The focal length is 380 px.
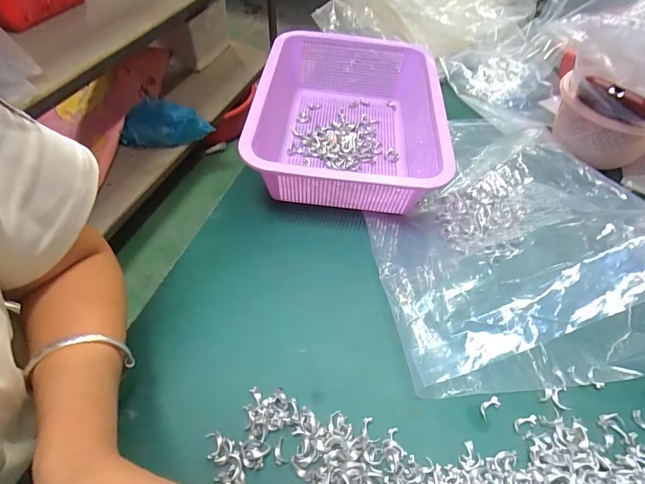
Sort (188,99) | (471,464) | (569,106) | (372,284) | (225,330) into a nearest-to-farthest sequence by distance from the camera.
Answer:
1. (471,464)
2. (225,330)
3. (372,284)
4. (569,106)
5. (188,99)

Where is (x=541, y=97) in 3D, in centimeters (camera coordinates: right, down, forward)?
(33.7, -22.3, 59.0)

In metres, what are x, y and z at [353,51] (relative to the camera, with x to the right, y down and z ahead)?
(0.043, -0.269, 0.540)

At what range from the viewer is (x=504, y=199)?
1.432 feet

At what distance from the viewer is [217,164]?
1481mm

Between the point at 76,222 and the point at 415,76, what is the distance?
46.4 centimetres

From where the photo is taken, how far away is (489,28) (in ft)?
2.022

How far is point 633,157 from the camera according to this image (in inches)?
19.49

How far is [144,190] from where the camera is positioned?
1.239 metres

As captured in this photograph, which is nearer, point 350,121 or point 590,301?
point 590,301

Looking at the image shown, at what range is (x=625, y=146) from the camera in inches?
18.47

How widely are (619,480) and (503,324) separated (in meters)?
0.132

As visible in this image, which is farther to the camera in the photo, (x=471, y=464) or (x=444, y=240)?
(x=444, y=240)

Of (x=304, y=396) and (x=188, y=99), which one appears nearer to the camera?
(x=304, y=396)

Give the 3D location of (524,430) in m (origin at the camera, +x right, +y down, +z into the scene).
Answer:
(0.163, 0.153, 0.310)

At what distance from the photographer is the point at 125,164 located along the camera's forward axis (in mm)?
1232

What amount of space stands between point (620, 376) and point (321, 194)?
1.072 feet

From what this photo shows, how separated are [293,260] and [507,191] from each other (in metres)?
0.259

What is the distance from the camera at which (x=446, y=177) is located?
1.237 feet

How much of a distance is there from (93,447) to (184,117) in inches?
46.59

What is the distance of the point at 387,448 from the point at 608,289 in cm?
20.6

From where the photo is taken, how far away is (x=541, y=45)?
58.5cm

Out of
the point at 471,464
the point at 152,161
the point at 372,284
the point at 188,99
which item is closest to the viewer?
the point at 471,464
